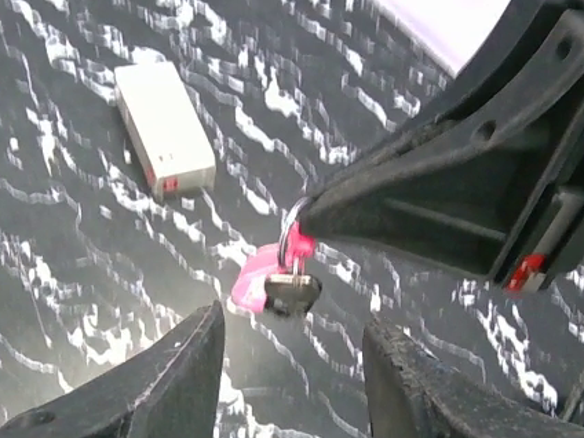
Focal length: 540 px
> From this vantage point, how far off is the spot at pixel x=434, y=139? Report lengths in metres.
Approx. 0.197 m.
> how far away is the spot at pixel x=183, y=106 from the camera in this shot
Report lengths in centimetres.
Approx. 48.1 cm.
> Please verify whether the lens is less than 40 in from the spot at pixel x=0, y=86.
Yes.
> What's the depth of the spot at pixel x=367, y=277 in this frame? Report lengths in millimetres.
Approx. 494 mm.
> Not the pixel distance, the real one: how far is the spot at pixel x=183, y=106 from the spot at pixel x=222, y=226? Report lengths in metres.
Approx. 0.110 m.
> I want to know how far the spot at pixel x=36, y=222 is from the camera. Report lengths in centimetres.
Approx. 42.4 cm.
